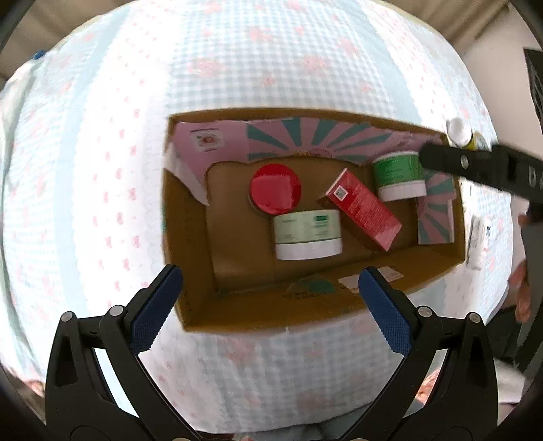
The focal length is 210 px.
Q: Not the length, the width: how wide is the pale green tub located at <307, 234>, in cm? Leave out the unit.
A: 4.3
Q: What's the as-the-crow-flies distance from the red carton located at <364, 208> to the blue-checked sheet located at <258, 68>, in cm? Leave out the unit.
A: 24.7
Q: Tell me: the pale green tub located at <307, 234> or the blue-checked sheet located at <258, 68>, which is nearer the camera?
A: pale green tub
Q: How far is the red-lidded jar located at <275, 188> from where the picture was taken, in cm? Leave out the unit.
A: 20.4
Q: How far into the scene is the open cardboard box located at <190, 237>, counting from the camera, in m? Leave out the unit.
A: 0.174
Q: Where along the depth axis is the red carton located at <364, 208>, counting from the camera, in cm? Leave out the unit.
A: 21.9
